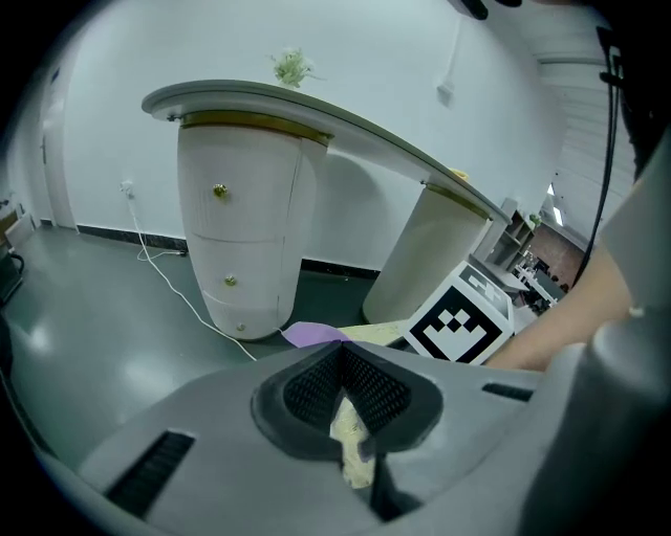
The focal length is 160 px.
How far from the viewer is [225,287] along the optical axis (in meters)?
0.372

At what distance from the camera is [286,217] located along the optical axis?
1.135ft

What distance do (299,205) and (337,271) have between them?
0.752 metres

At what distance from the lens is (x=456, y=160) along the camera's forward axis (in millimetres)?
731

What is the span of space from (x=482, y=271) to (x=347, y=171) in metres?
1.419

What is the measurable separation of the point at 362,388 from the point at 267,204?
332 millimetres

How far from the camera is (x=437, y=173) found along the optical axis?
288mm

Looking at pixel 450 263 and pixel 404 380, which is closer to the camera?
pixel 404 380

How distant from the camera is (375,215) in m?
0.890

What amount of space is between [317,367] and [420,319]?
0.085 metres

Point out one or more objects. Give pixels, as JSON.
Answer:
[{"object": "pale cushion", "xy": [351, 445]}]

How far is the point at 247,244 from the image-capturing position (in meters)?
0.322

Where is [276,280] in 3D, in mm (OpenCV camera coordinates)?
(-184, 46, 447)

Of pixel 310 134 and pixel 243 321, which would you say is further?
pixel 243 321

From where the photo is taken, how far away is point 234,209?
264 millimetres

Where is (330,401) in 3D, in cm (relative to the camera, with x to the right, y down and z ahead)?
(-0.5, 9.6, 8.9)

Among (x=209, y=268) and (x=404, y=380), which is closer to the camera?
(x=404, y=380)

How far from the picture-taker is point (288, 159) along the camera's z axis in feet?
0.859
